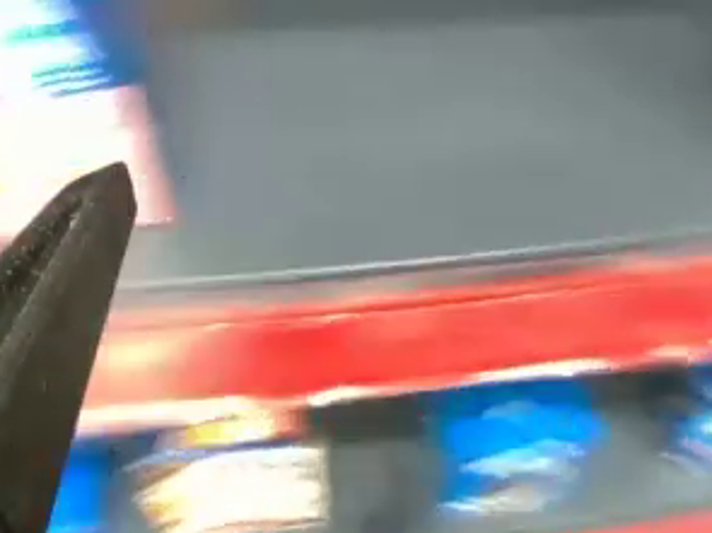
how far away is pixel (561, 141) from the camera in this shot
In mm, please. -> approximately 278 millimeters
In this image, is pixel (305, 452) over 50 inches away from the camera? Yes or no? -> no
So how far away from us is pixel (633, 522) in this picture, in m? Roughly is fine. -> approximately 0.62 meters
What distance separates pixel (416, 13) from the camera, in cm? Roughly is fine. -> approximately 31 centimeters
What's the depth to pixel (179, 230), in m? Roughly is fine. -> approximately 0.25 meters
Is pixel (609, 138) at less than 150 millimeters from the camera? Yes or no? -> no
